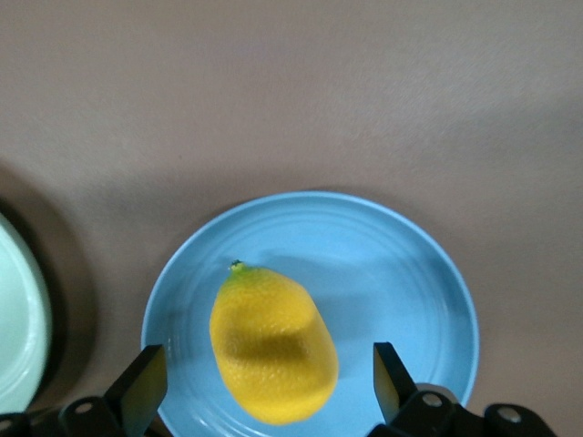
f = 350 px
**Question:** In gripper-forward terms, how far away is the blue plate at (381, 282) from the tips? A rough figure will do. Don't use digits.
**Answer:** Five centimetres.

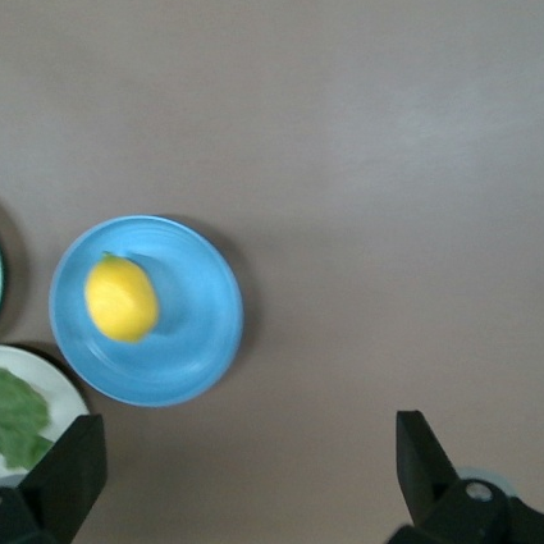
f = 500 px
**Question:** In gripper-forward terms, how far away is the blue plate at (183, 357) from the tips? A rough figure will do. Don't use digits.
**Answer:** Thirty-five centimetres.

